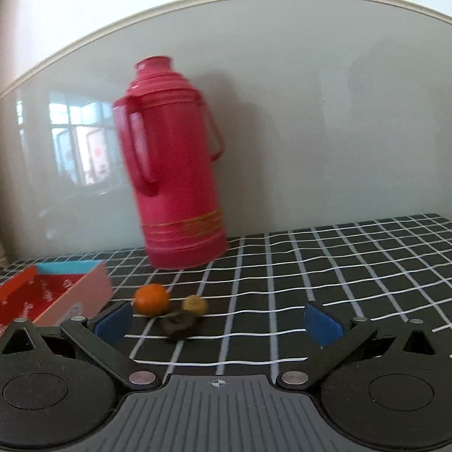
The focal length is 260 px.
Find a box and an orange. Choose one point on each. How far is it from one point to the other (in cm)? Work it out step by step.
Box: pixel (49, 292), depth ≈ 39.1 cm
Orange: pixel (152, 297), depth ≈ 29.0 cm
Offset in the image plane ≈ 22.6 cm
Depth offset = 39.1 − 29.0 = 10.1 cm
Straight-line distance = √(offset in the image plane² + depth offset²) = √(22.6² + 10.1²) = 24.8 cm
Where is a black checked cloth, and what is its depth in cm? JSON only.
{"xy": [388, 270], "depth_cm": 29.7}
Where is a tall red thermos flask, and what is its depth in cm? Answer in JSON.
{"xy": [162, 115], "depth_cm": 35.0}
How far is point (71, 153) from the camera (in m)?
0.548
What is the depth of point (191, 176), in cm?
39.4
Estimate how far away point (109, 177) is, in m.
0.553
